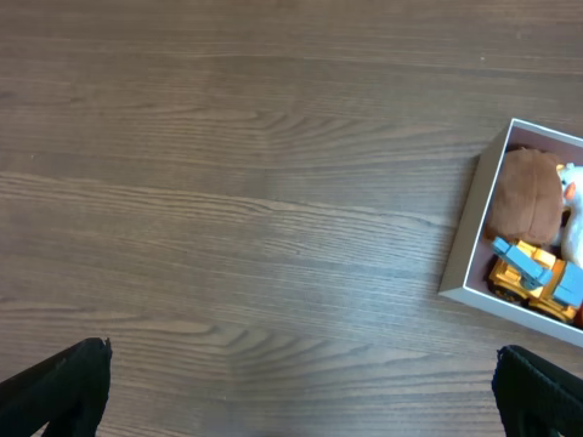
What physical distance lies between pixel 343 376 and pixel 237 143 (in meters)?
0.32

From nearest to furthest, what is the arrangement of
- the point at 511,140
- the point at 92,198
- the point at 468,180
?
the point at 511,140
the point at 468,180
the point at 92,198

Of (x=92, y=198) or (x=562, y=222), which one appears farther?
(x=92, y=198)

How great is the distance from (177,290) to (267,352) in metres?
0.13

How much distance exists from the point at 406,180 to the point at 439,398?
0.26 m

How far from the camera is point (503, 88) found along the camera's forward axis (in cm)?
51.1

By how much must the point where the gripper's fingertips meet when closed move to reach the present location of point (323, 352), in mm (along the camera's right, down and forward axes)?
(34, 120, 356)

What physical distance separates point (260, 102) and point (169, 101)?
127 millimetres

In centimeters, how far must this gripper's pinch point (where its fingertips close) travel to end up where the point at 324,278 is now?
38.0

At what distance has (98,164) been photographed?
1.755 ft

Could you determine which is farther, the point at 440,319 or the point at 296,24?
the point at 296,24

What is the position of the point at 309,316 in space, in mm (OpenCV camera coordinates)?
(21, 115, 462)

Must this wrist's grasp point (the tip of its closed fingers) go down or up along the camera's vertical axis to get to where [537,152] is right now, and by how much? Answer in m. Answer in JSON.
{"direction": "up", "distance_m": 0.104}

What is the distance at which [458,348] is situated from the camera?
1.437 feet

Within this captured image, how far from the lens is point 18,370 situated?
18.78 inches

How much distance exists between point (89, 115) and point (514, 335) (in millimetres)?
612

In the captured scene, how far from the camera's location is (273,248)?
0.49 meters

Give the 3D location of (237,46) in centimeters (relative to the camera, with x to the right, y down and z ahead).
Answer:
(-7.6, -24.4, 56.2)

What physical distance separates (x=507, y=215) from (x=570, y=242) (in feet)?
0.27

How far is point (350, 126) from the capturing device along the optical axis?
20.36 inches

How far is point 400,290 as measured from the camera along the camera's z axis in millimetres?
460

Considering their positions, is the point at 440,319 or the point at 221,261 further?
the point at 221,261

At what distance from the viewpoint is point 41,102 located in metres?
0.57

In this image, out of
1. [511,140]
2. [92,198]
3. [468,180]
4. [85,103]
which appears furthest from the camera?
[85,103]

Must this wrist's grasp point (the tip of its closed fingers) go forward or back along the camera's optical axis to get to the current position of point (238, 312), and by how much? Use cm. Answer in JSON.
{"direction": "forward", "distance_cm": 37.5}

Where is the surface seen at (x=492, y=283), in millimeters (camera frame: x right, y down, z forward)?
(223, 72, 426)

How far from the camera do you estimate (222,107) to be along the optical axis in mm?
540
